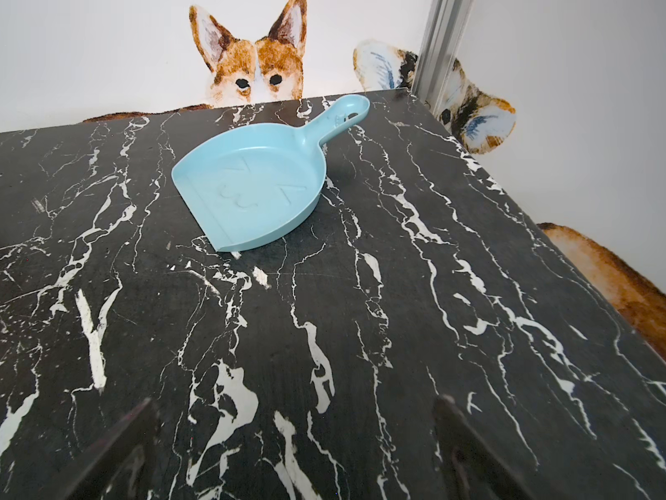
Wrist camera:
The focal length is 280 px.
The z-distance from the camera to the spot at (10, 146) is 0.296 metres.
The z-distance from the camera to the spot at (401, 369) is 0.177 metres.
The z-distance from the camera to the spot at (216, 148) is 0.286 metres.
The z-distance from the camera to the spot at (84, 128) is 0.328 metres.
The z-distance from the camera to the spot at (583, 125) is 0.278 metres.
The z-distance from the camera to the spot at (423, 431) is 0.157 metres.
